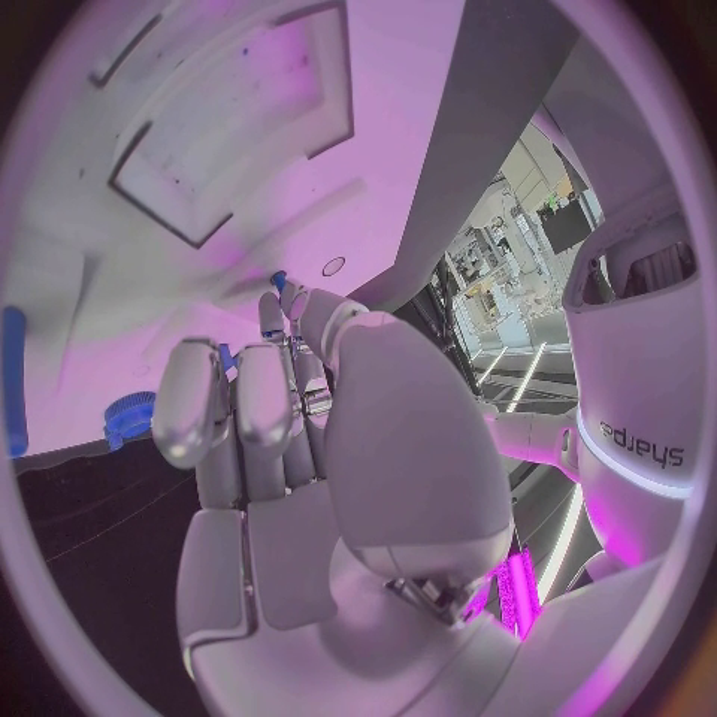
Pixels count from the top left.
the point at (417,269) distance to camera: 0.371 m.
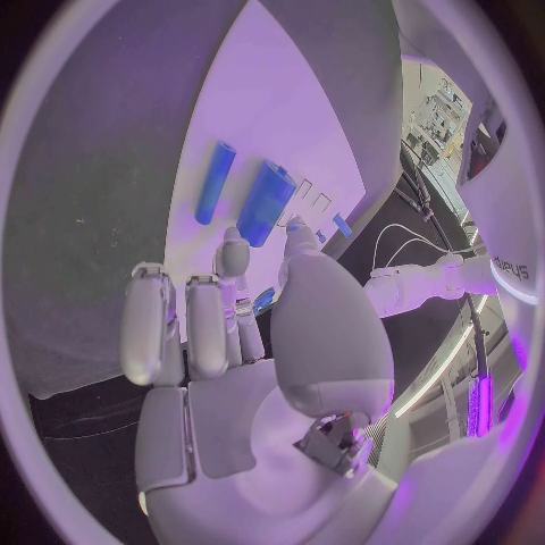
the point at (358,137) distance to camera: 0.161 m.
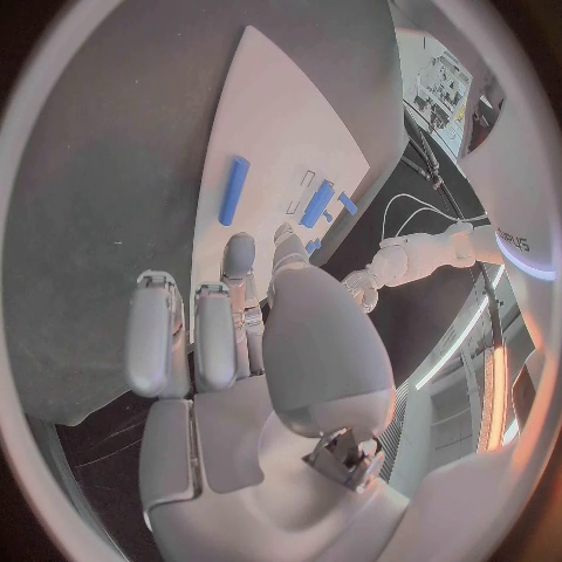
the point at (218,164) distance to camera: 0.105 m.
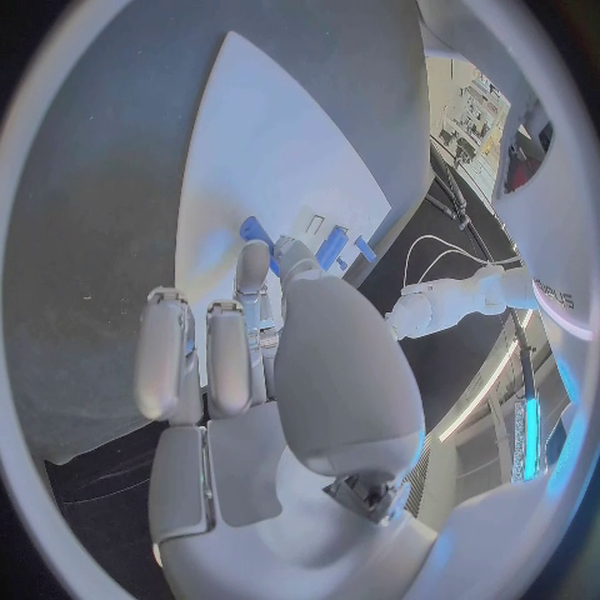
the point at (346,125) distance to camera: 0.113 m.
